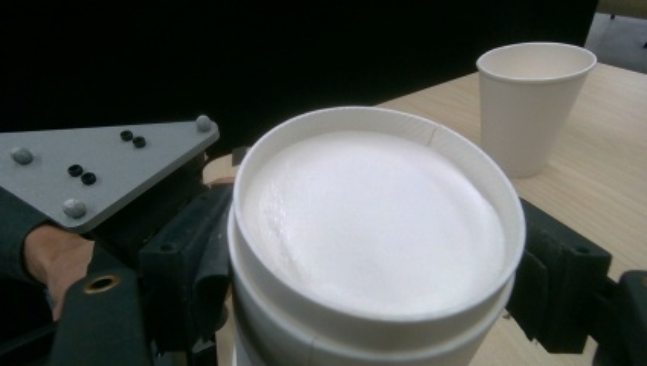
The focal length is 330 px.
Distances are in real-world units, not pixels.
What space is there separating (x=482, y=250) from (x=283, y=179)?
0.154 ft

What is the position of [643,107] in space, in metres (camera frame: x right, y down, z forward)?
(0.377, -0.089, 0.389)

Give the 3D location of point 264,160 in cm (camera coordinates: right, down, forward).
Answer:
(-1.4, -0.5, 8.1)

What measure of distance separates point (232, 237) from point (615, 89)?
1.824ft

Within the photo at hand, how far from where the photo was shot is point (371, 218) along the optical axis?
7.4 centimetres

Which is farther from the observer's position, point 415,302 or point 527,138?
point 527,138

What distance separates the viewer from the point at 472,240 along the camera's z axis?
7.1 cm

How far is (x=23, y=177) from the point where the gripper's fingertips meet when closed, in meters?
0.111

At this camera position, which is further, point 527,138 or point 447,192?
point 527,138

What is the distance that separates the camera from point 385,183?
8.0cm

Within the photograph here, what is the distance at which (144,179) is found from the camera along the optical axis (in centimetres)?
11.3

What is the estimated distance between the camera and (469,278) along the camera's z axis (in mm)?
65

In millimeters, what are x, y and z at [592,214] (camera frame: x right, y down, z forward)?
(231, 27, 281)

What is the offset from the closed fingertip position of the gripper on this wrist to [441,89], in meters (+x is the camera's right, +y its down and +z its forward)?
(0.175, -0.152, 0.400)

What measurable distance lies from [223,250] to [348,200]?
0.100ft

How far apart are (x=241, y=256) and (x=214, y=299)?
16mm

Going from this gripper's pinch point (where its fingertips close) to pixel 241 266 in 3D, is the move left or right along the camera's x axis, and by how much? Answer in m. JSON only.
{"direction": "left", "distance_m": 0.025}

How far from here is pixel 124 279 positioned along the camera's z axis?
6.2 centimetres

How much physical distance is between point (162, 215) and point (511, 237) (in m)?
0.120

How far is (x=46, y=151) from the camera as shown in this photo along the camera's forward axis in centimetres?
12.1

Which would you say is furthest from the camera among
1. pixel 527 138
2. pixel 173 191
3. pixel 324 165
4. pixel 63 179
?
pixel 527 138

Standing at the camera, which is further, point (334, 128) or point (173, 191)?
point (173, 191)

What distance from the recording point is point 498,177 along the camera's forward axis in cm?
7.6

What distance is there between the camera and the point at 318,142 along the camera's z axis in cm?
8.8

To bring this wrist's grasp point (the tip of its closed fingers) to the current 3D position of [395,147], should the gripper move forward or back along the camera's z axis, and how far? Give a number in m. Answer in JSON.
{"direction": "back", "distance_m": 0.025}

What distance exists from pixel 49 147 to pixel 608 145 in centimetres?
46.2

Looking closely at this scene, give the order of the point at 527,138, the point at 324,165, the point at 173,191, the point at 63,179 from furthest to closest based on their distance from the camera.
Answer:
the point at 527,138, the point at 173,191, the point at 63,179, the point at 324,165
